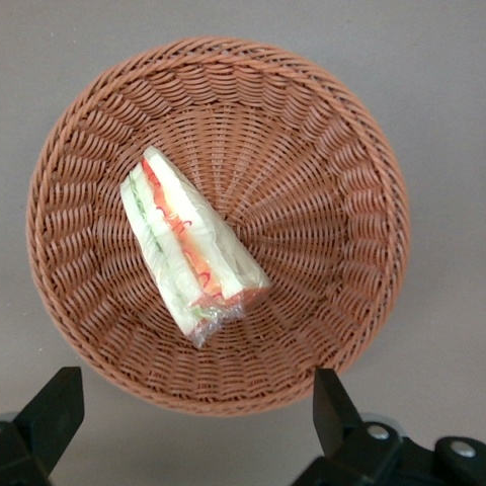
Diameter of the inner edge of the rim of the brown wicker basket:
273 mm
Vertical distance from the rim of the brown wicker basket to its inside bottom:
46 mm
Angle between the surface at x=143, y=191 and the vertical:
42°
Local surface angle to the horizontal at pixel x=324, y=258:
4°
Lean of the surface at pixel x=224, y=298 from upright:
76°
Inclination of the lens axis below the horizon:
79°
